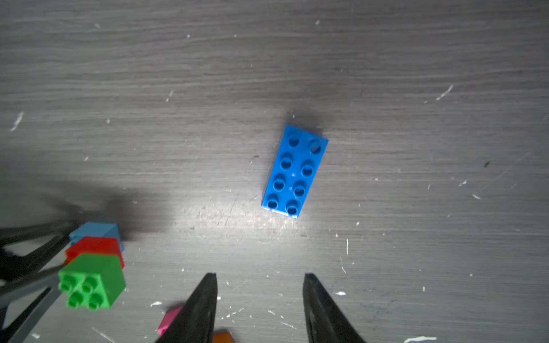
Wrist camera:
### distance camera the point at x=255, y=57
Reply in plain English.
It's 13.7 centimeters away.

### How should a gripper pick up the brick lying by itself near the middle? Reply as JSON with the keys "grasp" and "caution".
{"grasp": "turn the fingers to match the brick's angle and close them on its two long sides", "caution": "grip gently but firmly and avoid scraping the surface underneath"}

### farther from camera: the point at x=109, y=282 than the point at x=64, y=233? (Y/N)
N

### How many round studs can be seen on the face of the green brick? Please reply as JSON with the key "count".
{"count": 4}

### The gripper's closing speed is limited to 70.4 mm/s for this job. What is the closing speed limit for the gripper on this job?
70.4 mm/s

### Work out how far the long blue brick at x=294, y=172 is from the camera's viewpoint. Reply in plain English.
That's 14.0 centimeters.

### dist the point at x=64, y=233 to the long blue brick at x=294, y=172? Reply in plain English.
Straight line: 21.6 centimeters.

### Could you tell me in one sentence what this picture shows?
A robot gripper's dark fingers reach over a scuffed grey wood-grain surface with a blue toy brick lying on it, while a few other colourful bricks sit near the lower left.

